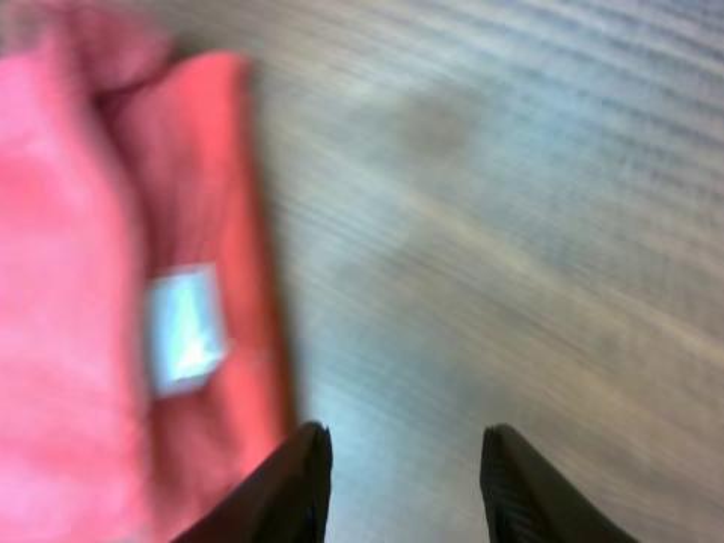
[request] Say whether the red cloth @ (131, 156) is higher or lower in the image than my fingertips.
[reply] The red cloth @ (131, 156) is higher in the image.
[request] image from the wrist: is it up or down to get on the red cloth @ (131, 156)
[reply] Up, as the camera sees it.
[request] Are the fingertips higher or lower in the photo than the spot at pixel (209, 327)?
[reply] In the photo, the fingertips appear lower than the spot at pixel (209, 327).
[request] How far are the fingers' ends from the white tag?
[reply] I'd put it at 11.0 cm.
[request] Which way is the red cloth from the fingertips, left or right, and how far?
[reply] About 9.6 cm left, I think.
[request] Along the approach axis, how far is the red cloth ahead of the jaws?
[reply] 10.0 cm more.
